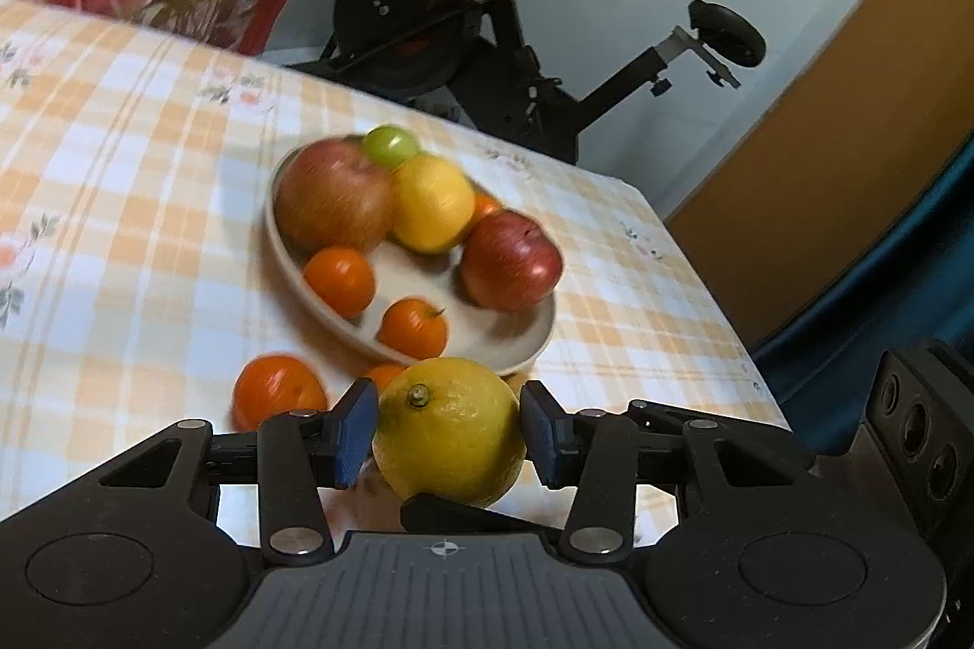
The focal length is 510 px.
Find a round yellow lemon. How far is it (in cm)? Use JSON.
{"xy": [450, 433], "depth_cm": 14.3}
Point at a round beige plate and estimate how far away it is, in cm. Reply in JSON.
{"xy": [528, 338], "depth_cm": 31.1}
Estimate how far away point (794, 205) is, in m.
0.747
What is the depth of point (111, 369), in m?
0.181
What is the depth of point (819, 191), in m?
0.712
